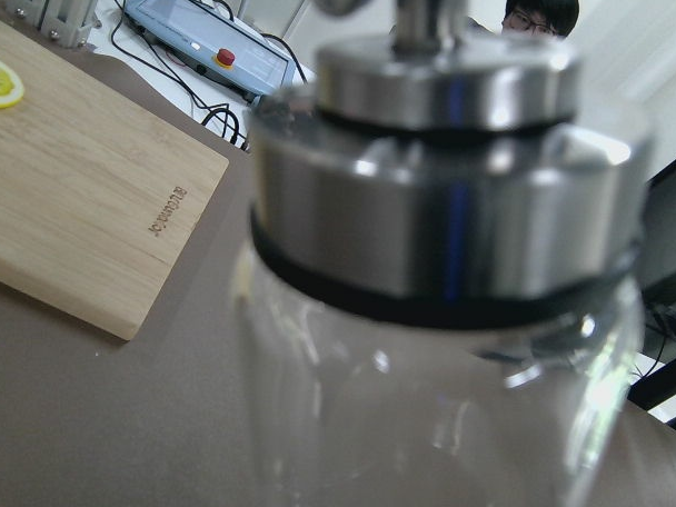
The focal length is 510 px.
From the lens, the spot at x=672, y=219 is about 62 cm away.
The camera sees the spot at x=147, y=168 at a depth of 43 cm.
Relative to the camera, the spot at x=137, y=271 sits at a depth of 35 cm.
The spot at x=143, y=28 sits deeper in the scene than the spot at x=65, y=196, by 46 cm.
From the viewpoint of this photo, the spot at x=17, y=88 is 40 cm away.
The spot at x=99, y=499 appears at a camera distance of 26 cm.
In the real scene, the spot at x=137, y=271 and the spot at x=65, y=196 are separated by 8 cm, point to point.
